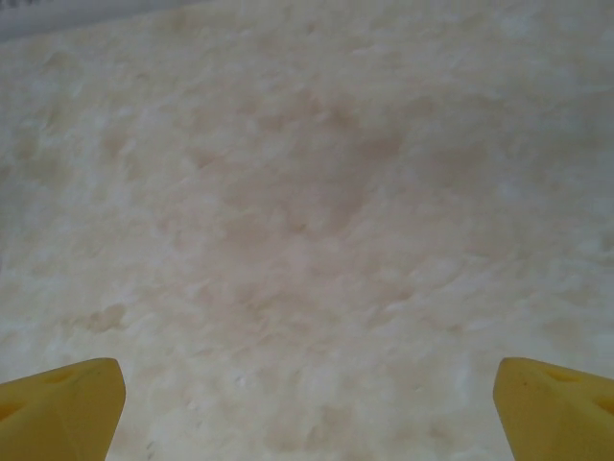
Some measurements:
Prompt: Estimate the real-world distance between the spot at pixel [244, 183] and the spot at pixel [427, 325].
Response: 9.1 inches

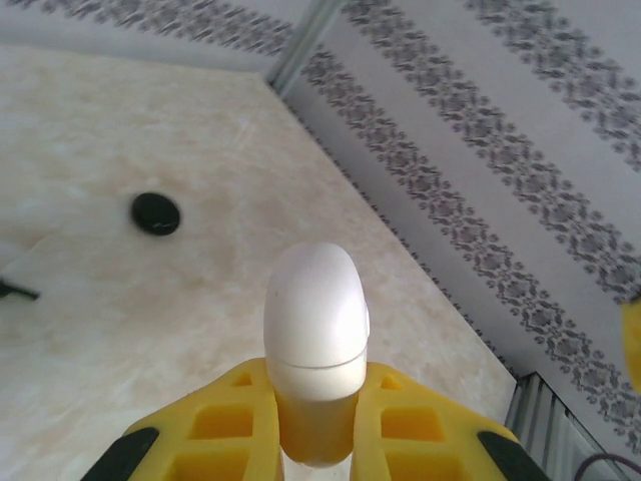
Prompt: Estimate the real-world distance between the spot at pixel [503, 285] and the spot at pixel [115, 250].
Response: 23.4 inches

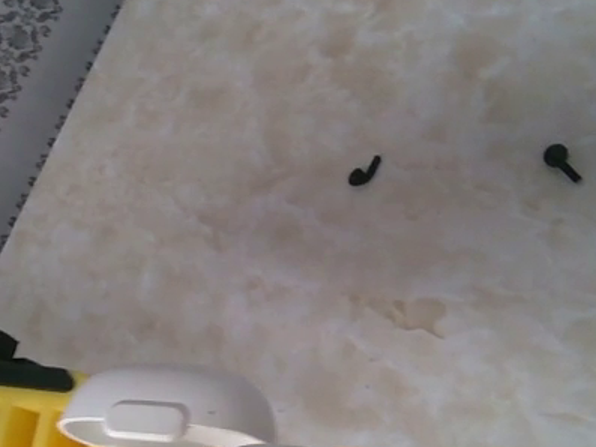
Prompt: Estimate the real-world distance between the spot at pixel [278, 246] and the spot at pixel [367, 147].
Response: 4.4 inches

